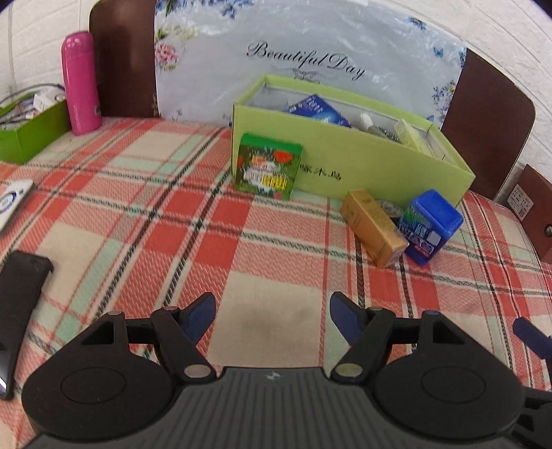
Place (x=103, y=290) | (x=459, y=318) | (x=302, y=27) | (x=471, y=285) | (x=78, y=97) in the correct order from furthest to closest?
(x=78, y=97) > (x=302, y=27) > (x=471, y=285) > (x=459, y=318) > (x=103, y=290)

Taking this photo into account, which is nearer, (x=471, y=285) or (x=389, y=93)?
(x=471, y=285)

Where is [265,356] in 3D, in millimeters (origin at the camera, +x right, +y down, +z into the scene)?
(-5, 85, 164)

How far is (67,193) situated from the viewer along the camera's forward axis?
0.23 metres

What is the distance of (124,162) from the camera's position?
285 millimetres

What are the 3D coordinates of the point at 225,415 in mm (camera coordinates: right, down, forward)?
(-10, 39, 44)

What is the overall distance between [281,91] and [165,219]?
0.25 metres

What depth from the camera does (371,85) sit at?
0.31m

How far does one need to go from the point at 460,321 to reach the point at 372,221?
0.471 ft

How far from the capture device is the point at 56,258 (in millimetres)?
180

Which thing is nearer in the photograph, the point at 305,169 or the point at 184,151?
the point at 305,169

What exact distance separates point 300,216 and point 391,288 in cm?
11.6

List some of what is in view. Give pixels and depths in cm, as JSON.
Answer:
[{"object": "blue cube-shaped plastic container", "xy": [429, 229], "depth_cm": 21.5}, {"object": "light green cardboard box", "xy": [362, 155], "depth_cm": 23.8}, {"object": "small green printed carton", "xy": [267, 166], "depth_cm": 24.5}, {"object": "table", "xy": [276, 269], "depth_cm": 21.5}, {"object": "gold carton", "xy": [374, 226], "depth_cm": 22.6}, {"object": "glossy pink cylindrical flask", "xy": [81, 82], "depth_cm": 28.8}]

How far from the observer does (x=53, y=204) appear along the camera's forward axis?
22.0 centimetres

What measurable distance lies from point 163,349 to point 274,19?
1.279 ft

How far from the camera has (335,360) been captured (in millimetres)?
166

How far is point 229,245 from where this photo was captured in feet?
0.73

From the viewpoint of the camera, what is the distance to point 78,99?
30.5cm
